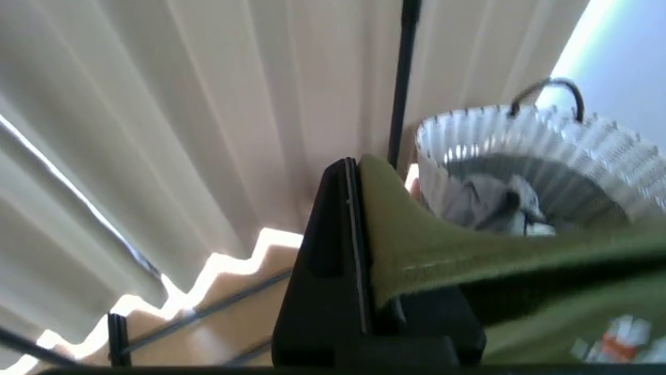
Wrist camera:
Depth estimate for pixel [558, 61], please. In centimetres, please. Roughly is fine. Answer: 117
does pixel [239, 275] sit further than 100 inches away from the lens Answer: nope
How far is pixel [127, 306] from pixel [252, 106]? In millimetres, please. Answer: 711
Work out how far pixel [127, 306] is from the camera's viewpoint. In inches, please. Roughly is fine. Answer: 38
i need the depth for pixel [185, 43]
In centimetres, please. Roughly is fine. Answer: 57
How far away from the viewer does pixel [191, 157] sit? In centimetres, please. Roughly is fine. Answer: 69
